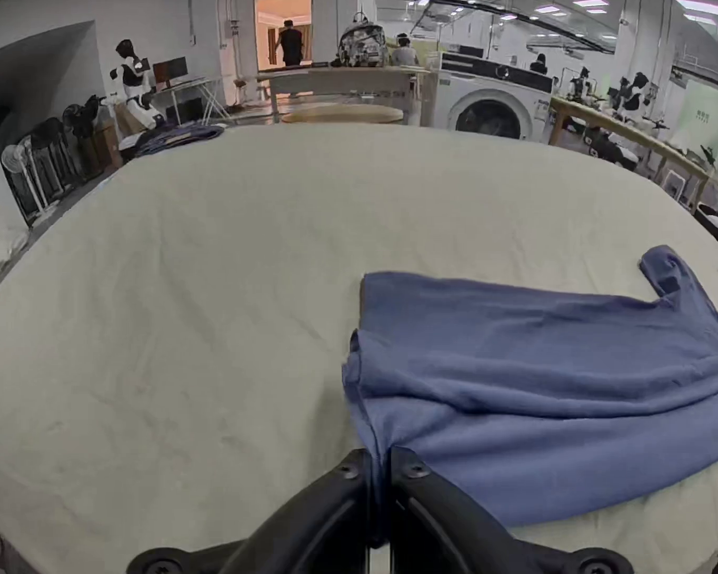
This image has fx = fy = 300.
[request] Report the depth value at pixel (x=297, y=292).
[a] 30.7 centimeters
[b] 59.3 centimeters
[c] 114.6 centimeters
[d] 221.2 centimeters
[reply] a
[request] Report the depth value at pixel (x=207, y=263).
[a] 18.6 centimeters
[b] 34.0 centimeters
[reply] b
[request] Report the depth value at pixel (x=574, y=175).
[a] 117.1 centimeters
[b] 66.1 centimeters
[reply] b
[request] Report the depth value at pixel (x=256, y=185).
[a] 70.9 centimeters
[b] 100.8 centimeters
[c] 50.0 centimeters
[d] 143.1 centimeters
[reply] c
